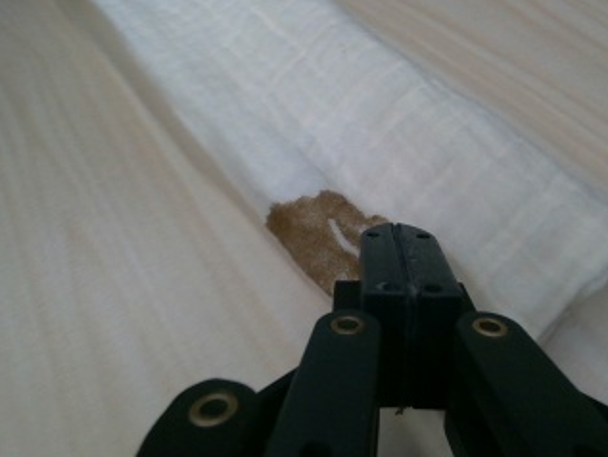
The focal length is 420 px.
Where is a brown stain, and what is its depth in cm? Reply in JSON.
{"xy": [300, 221], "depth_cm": 11.1}
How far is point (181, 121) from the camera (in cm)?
15.7
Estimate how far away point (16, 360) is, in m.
0.122
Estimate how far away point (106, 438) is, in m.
0.109
